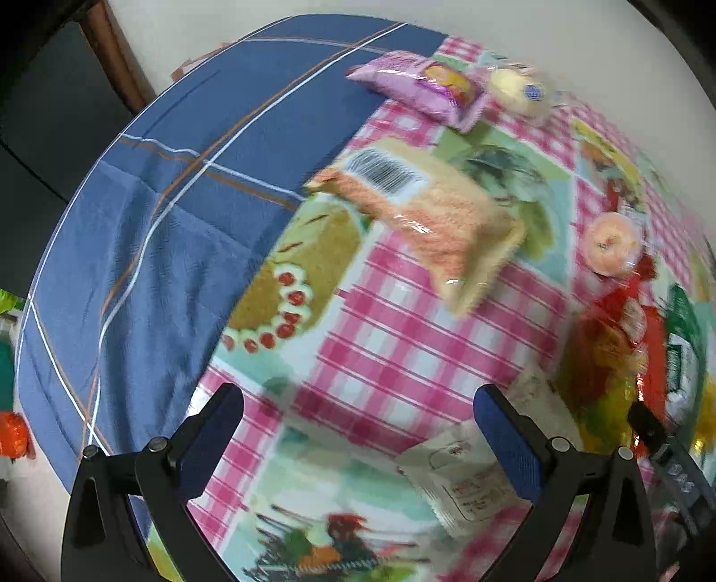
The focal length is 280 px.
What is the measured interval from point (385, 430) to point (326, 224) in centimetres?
10.8

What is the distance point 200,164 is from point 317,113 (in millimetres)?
95

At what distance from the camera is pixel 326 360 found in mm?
125

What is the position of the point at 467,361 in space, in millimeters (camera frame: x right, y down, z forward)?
(54, 26, 126)

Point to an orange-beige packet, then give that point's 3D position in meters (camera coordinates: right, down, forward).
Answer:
(425, 215), at (0.028, -0.037, 0.104)

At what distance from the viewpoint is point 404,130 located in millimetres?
162

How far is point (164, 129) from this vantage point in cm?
17.0

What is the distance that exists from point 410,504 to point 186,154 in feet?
0.894

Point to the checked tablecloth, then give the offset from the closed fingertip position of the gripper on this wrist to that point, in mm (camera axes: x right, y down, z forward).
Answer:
[403,358], offset (22, -11, -5)

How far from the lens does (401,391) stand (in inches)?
4.80

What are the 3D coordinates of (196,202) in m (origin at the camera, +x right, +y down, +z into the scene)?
(-0.104, -0.069, 0.147)

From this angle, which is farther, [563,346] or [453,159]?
[453,159]

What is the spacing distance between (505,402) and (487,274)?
0.053 metres

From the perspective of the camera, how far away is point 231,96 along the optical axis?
179 millimetres

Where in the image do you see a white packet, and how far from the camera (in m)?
(466, 475), 0.110 m

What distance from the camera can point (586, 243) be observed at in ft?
0.458

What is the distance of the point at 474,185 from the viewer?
0.340ft

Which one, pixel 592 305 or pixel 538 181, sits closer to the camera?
pixel 592 305

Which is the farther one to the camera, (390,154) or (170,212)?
(170,212)

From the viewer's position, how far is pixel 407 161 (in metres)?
0.111
